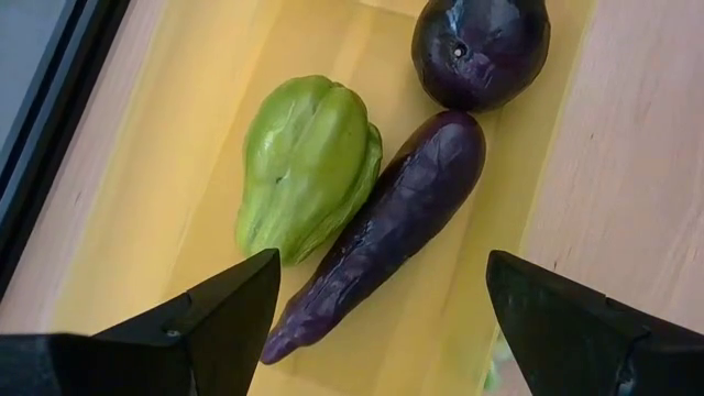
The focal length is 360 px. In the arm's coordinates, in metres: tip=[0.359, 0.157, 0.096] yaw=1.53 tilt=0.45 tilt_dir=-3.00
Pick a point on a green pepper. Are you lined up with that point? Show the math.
Green pepper: pixel (306, 165)
Spot straight below the gripper: (388, 253)
Error right in the picture ≈ -0.038 m
Error up in the picture ≈ 0.041 m
Picture right, in the arm's axes = (cos(yaw), sin(yaw)) = (cos(1.53), sin(1.53)) = (0.041, 0.999)
Picture up, in the arm's axes = (-sin(yaw), cos(yaw)) = (-0.999, 0.041)
Move = error right × picture right + error up × picture up = -0.038 × (0.041, 0.999) + 0.041 × (-0.999, 0.041) = (-0.043, -0.036) m
New position = tip + move = (0.359, 0.157) + (-0.043, -0.036) = (0.316, 0.121) m
Length of the move = √((-0.043)² + (-0.036)²) = 0.056 m
Lined up (within 0.02 m)? 0.056 ≥ 0.02, so no
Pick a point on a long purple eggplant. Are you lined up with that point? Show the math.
Long purple eggplant: pixel (385, 232)
Spot straight below the gripper: (388, 253)
Error right in the picture ≈ -0.001 m
Error up in the picture ≈ 0.011 m
Picture right, in the arm's axes = (cos(yaw), sin(yaw)) = (cos(1.53), sin(1.53)) = (0.041, 0.999)
Picture up, in the arm's axes = (-sin(yaw), cos(yaw)) = (-0.999, 0.041)
Move = error right × picture right + error up × picture up = -0.001 × (0.041, 0.999) + 0.011 × (-0.999, 0.041) = (-0.011, -0.001) m
New position = tip + move = (0.359, 0.157) + (-0.011, -0.001) = (0.348, 0.156) m
Length of the move = √((-0.011)² + (-0.001)²) = 0.011 m
Lined up (within 0.02 m)? 0.011 < 0.02, so yes
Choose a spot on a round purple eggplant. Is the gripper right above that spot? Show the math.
Round purple eggplant: pixel (481, 50)
Spot straight below the gripper: (388, 253)
Error right in the picture ≈ 0.044 m
Error up in the picture ≈ 0.095 m
Picture right, in the arm's axes = (cos(yaw), sin(yaw)) = (cos(1.53), sin(1.53)) = (0.041, 0.999)
Picture up, in the arm's axes = (-sin(yaw), cos(yaw)) = (-0.999, 0.041)
Move = error right × picture right + error up × picture up = 0.044 × (0.041, 0.999) + 0.095 × (-0.999, 0.041) = (-0.093, 0.048) m
New position = tip + move = (0.359, 0.157) + (-0.093, 0.048) = (0.266, 0.205) m
Length of the move = √((-0.093)² + 0.048²) = 0.105 m
Lined up (within 0.02 m)? 0.105 ≥ 0.02, so no
